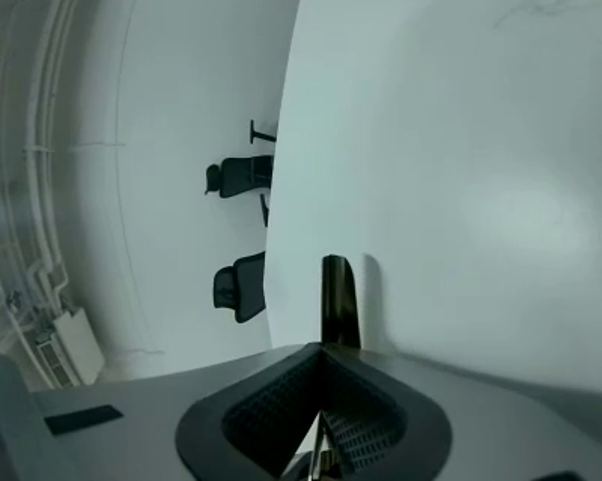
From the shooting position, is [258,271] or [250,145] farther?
[250,145]

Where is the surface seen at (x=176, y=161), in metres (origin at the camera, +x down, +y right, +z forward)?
(-0.768, -1.241, 2.062)

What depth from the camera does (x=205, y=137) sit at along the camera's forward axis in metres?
2.063

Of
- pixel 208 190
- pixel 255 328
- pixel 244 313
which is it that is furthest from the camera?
pixel 255 328

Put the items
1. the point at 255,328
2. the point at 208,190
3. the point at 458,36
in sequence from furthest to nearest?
the point at 255,328
the point at 208,190
the point at 458,36

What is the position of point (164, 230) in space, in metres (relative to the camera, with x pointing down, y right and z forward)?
(-0.094, -1.430, 2.229)

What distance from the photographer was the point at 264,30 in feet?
5.978

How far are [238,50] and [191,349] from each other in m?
3.525

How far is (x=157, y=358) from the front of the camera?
2630 mm

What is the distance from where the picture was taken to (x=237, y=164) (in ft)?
7.068

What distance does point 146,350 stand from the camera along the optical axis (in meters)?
2.552

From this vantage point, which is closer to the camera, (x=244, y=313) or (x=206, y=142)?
(x=244, y=313)

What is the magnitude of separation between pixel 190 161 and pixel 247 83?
97.0 cm

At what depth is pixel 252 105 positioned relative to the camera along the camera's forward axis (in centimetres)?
207.6

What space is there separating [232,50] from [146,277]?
8.370 ft

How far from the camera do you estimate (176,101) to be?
6.154 ft

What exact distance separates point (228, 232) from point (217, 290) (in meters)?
0.995

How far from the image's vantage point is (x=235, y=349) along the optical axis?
2.910 m

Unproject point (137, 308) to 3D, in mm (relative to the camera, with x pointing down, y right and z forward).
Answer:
(812, -1938, 2374)

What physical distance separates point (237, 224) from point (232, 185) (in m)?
0.495

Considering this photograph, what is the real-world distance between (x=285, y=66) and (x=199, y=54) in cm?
87.5

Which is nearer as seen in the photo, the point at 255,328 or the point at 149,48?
the point at 149,48

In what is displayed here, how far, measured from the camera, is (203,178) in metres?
2.186
